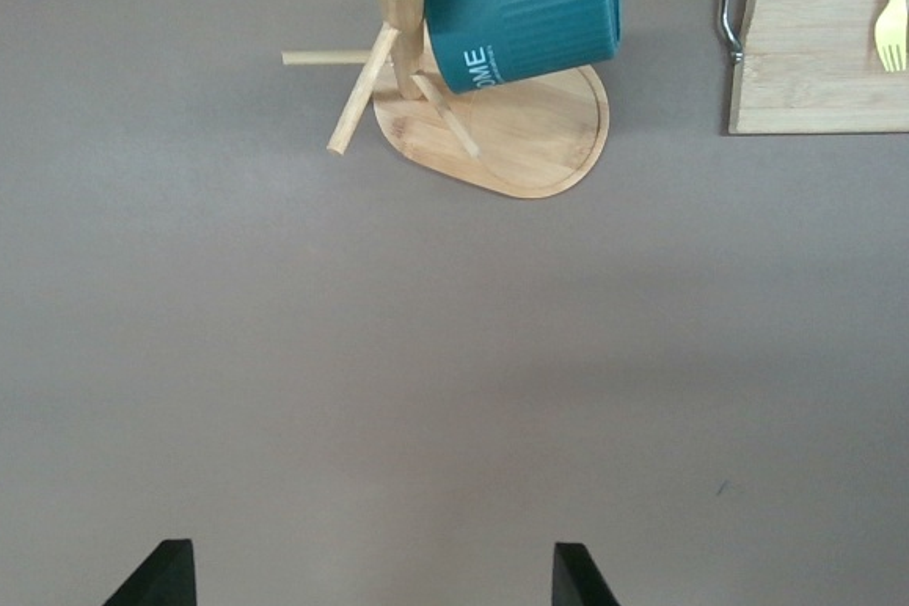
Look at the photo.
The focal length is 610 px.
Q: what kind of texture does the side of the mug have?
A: it has ridges running along part of its side.
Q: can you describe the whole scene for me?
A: a teal mug hangs on a wooden stand with several pegs, sitting on a plain grey surface. in the top right there's part of a wooden board with a metal handle and a yellow fork on it. two dark gripper fingers poke in at the bottom edge.
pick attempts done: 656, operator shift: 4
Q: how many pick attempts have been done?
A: 656 pick attempts
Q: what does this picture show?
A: it shows a grey surface with a teal mug on a wooden peg stand and a wooden board holding a yellow fork, seen from above a gripper.
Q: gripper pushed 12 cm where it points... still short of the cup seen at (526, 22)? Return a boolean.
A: true
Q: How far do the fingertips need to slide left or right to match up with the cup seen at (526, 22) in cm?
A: right by 7.2 cm
